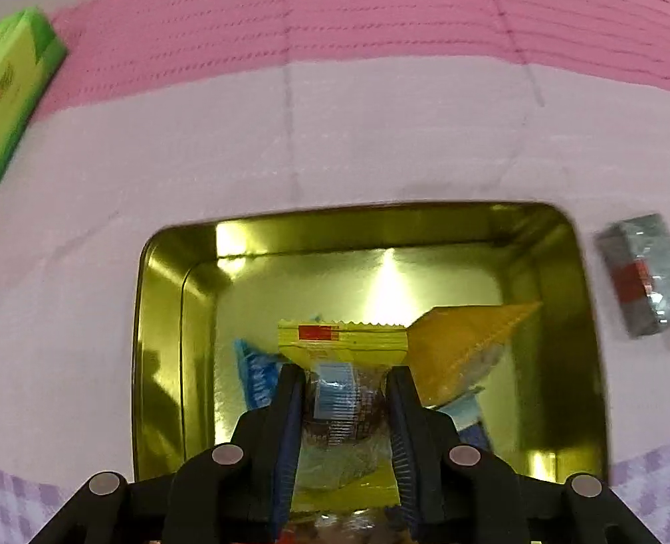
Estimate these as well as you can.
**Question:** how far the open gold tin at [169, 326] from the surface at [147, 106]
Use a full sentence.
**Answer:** The Euclidean distance from the open gold tin at [169, 326] to the surface at [147, 106] measures 6.0 inches.

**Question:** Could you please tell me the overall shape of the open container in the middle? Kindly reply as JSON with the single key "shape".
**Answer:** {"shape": "rectangular with rounded corners"}

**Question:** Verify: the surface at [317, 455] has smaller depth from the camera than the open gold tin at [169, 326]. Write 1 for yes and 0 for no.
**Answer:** 1

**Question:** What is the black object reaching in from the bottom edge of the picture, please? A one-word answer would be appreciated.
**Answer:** Gripper

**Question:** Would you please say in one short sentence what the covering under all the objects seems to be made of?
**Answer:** It seems to be made of fabric.

